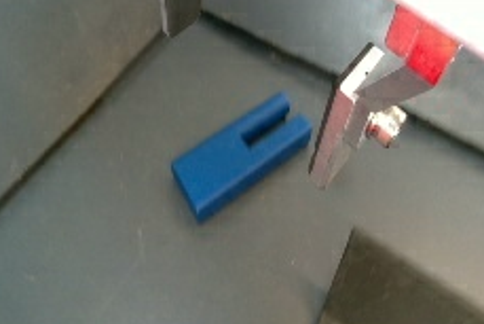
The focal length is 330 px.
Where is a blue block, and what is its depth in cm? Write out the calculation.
Pixel: (222, 166)
Edge pixels: (185, 193), (299, 116)
Apparent size = √((299 - 185)² + (193 - 116)²) = 138 px
True size ≈ 9.7 cm
Distance = focal length · true size / apparent size = 330 · 9.7 / 138 = 23.2 cm
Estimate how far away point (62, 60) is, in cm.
25.2
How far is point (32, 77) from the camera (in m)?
0.238
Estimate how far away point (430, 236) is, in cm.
22.0
